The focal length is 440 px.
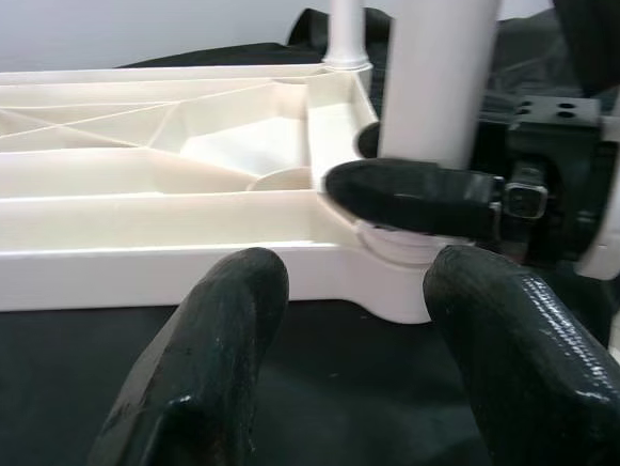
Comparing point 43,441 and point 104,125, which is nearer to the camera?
point 43,441

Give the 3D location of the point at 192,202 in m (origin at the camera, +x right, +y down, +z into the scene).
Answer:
(-0.046, -0.012, 0.174)

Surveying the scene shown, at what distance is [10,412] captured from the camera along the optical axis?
164mm

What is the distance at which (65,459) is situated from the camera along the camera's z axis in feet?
0.483

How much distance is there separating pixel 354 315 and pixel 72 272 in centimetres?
12.7

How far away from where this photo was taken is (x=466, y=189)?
13.2 centimetres

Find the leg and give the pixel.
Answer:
(439,73)

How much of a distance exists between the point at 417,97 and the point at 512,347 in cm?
9.5

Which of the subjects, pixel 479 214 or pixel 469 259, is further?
pixel 479 214

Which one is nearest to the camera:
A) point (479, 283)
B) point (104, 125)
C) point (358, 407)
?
point (479, 283)

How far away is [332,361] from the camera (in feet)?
0.597

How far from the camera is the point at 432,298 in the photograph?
9.5 cm

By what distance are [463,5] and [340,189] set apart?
0.066m

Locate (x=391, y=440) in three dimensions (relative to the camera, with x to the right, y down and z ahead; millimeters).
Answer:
(29, 74, 153)

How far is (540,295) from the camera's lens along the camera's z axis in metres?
0.065

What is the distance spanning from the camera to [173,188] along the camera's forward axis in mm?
213

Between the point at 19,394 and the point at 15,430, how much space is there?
0.64 inches

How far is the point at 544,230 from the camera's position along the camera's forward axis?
0.137 m
